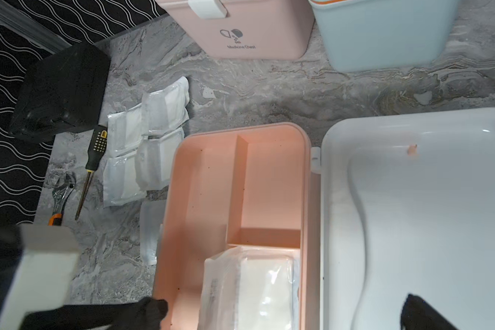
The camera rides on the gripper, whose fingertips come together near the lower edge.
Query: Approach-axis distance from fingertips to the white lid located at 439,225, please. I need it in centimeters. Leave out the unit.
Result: 10.9
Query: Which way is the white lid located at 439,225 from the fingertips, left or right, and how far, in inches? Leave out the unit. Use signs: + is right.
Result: 5.2
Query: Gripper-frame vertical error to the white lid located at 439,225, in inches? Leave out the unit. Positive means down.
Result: 1.8
